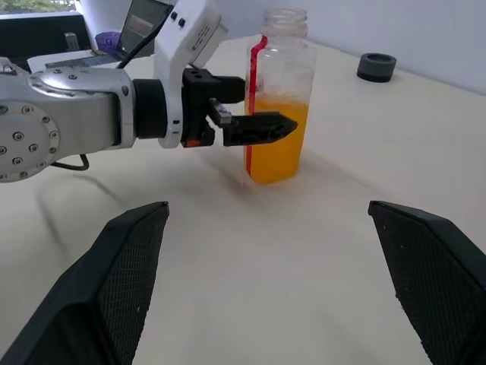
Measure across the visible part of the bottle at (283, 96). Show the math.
Physical size ≈ 5.9 cm
Edge pixels: (246, 93), (309, 98)
Apparent size = √((309 − 246)² + (98 − 93)²) = 63 px
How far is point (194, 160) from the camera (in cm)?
33.7
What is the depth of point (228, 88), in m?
0.266
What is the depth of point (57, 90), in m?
0.197
